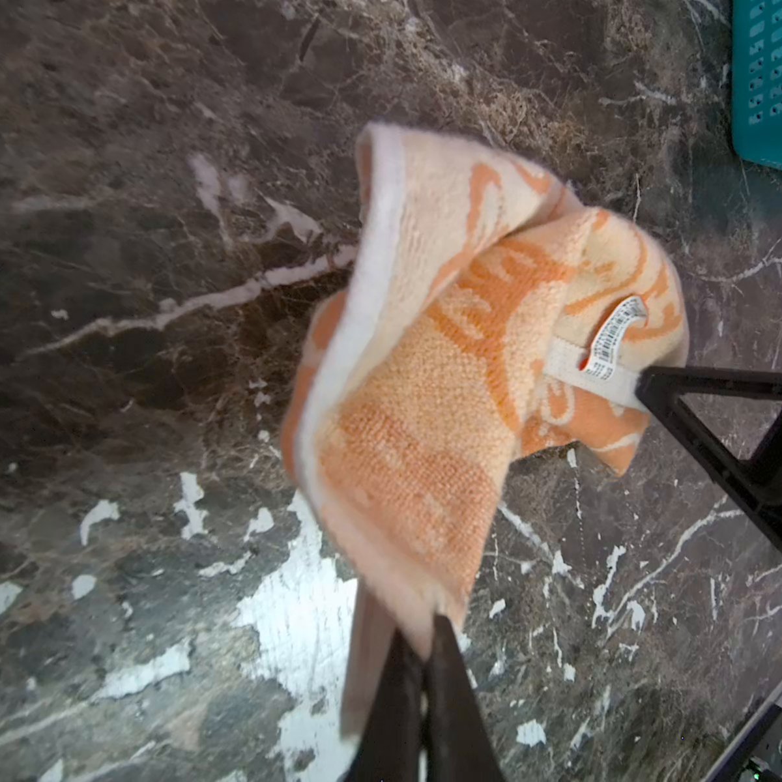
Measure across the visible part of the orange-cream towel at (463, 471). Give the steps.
True size ≈ 12.2 cm
Opposite edges: (416, 650), (543, 169)
Size in pixels = √((543 − 416)² + (650 − 169)²) = 497 px
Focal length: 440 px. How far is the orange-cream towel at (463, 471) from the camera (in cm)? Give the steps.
Distance = focal length × true size ÷ size in pixels = 440 × 12.2 ÷ 497 = 10.8 cm
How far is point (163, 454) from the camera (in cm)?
13.7
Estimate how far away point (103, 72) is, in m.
0.12
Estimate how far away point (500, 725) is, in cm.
23.0
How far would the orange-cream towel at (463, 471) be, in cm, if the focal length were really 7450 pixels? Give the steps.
Distance = focal length × true size ÷ size in pixels = 7450 × 12.2 ÷ 497 = 182.9 cm
